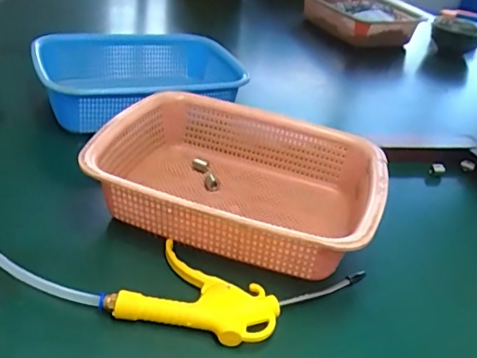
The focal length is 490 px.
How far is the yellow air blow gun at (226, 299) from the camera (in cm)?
43.7
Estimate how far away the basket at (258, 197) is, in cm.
53.0
